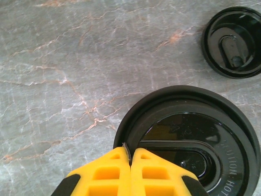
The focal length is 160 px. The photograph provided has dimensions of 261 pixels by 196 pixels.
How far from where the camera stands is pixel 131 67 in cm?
21.2

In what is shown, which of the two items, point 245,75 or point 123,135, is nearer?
point 123,135

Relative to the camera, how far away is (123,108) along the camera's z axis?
213mm

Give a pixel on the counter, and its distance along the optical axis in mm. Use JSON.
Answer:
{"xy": [61, 61], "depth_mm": 208}

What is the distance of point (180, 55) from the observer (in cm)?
21.5

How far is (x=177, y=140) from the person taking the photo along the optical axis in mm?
97

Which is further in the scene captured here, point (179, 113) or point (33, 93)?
point (33, 93)

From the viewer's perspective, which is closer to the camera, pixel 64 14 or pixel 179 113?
pixel 179 113

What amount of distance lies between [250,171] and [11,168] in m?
0.26

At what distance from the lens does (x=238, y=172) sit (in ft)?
0.31

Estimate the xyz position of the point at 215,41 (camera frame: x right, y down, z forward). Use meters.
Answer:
(0.117, -0.076, 0.213)

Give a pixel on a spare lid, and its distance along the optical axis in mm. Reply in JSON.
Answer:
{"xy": [234, 39], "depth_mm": 212}

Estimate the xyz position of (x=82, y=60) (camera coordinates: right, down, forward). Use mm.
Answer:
(-61, -49, 209)

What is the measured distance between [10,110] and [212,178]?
0.24 metres

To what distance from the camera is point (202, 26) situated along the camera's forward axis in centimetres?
21.5

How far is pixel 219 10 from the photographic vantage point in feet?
0.71

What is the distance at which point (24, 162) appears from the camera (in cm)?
20.9

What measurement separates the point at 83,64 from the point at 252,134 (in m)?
0.19

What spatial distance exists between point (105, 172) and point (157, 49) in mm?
179
